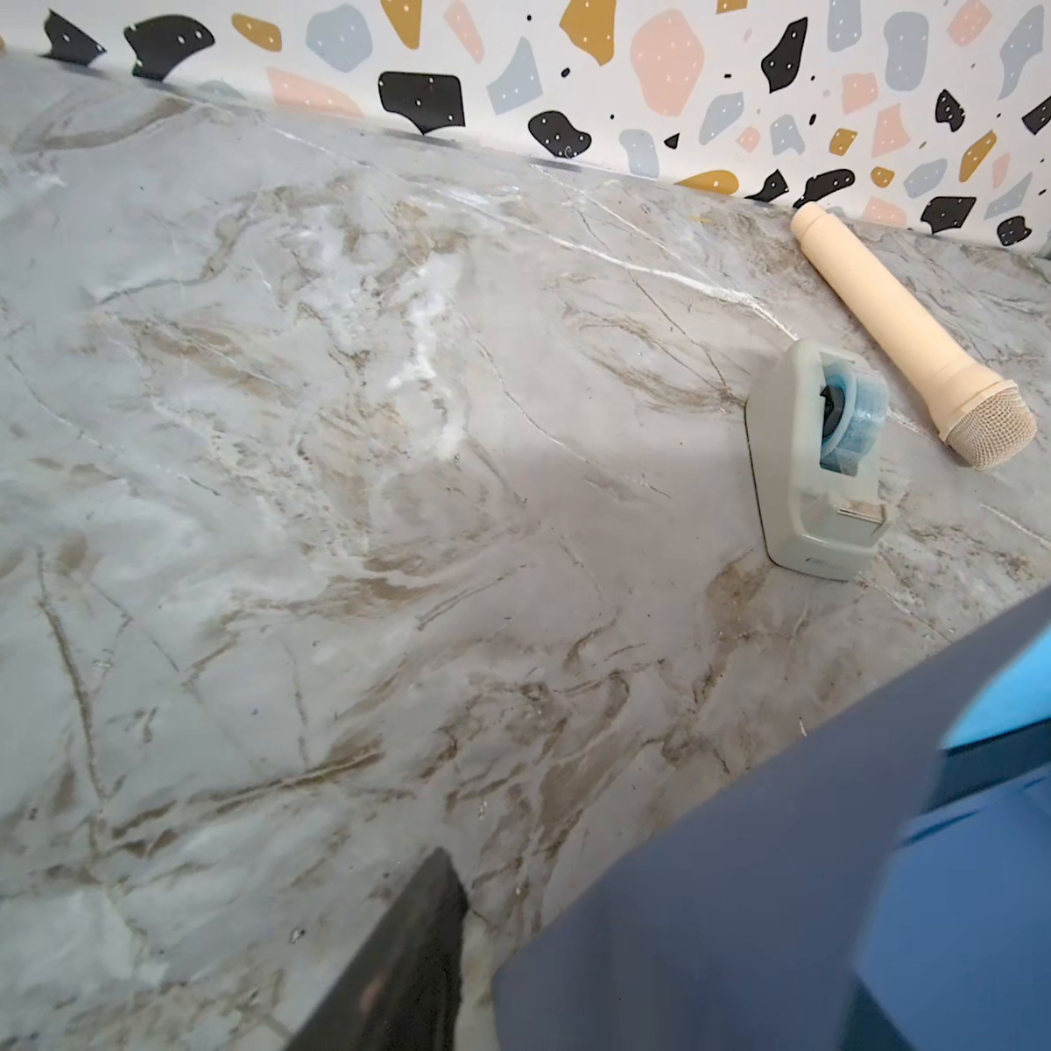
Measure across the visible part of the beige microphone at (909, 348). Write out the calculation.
Physical size ≈ 21.4 cm
Opposite edges: (800, 246), (1019, 451)
Size in pixels = √((1019 - 800)² + (451 - 246)²) = 300 px
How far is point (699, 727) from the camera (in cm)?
25.0
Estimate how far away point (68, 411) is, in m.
0.24
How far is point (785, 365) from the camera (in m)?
0.32
